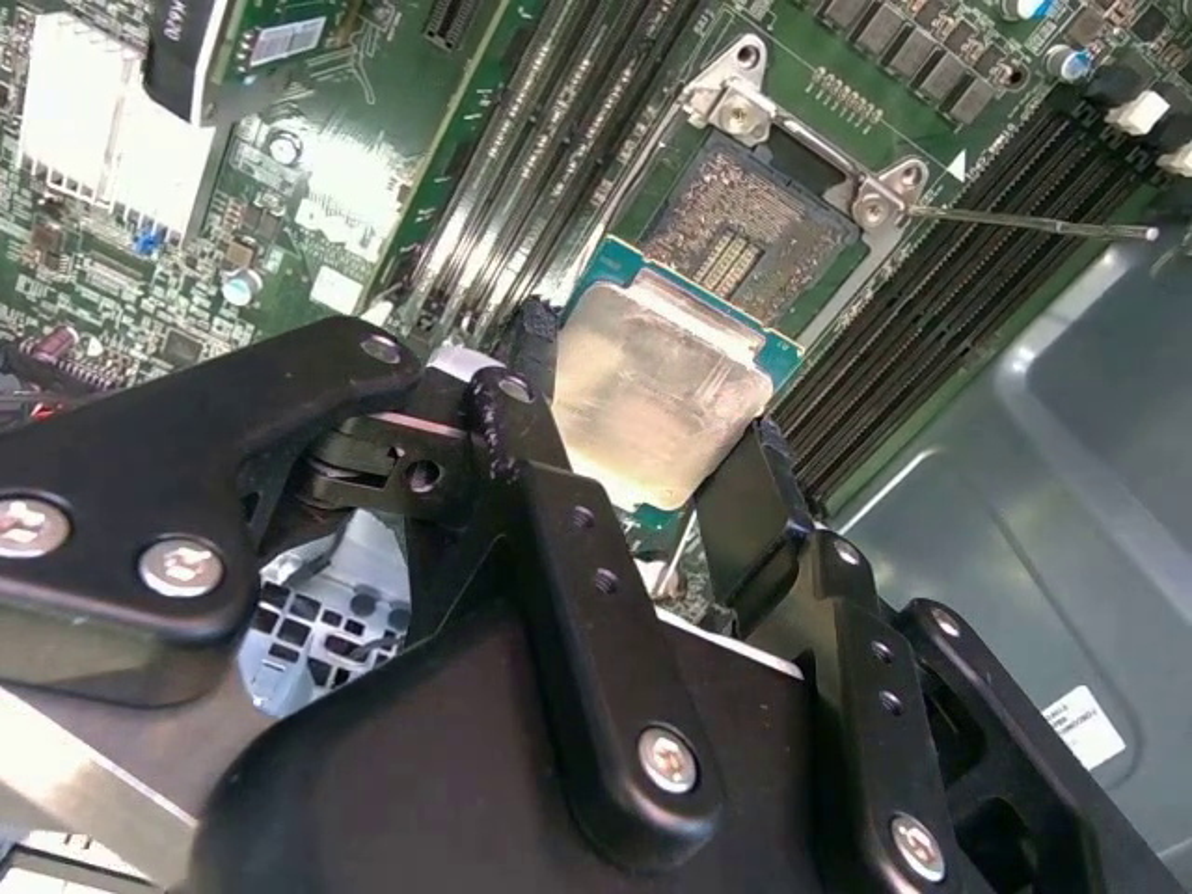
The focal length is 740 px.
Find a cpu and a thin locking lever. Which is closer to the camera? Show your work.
Cpu: pixel (656, 392), depth: about 14.3 cm
Thin locking lever: pixel (1025, 220), depth: about 19.3 cm
Comparison: 14.3 < 19.3
Closer to the camera: cpu
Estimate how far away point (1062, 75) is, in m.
0.180
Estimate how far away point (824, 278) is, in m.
0.215
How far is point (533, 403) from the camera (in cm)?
11.3
